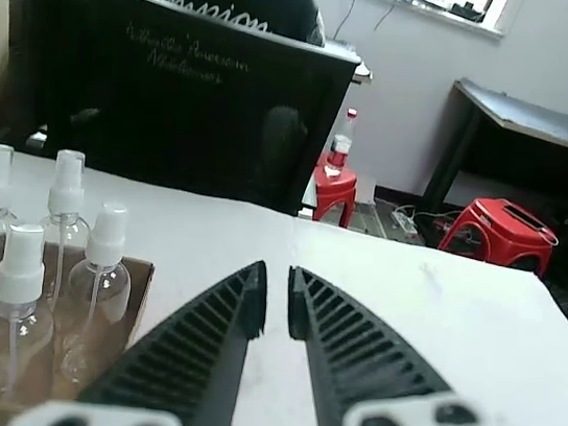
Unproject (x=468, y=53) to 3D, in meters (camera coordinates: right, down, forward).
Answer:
(0.860, -0.744, 2.185)

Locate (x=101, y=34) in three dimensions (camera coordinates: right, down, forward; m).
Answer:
(-0.258, -0.252, 0.667)

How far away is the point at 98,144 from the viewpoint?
2.482ft

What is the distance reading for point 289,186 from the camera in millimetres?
807

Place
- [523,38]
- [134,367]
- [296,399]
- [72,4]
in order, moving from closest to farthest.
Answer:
[134,367], [296,399], [72,4], [523,38]

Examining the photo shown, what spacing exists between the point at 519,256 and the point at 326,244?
1291 mm

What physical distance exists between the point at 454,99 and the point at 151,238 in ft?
6.92

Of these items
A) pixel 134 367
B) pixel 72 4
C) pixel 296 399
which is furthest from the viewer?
pixel 72 4

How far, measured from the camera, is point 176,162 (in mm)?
775

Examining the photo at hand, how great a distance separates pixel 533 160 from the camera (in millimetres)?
2192

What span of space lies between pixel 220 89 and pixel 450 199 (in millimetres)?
1939

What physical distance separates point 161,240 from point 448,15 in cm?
203.7

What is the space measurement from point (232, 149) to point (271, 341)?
0.41 m

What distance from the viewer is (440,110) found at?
7.609 feet

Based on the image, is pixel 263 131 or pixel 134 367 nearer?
pixel 134 367

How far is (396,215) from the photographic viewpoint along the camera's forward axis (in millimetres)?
2380

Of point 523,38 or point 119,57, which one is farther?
point 523,38

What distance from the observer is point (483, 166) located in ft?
7.30

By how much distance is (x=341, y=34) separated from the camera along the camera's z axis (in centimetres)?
218.5

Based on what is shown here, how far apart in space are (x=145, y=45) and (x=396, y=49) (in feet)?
5.80

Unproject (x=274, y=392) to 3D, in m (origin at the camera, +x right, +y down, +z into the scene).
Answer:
(-0.008, 0.140, 0.380)

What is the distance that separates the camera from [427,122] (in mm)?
2357

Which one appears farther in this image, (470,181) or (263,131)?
(470,181)
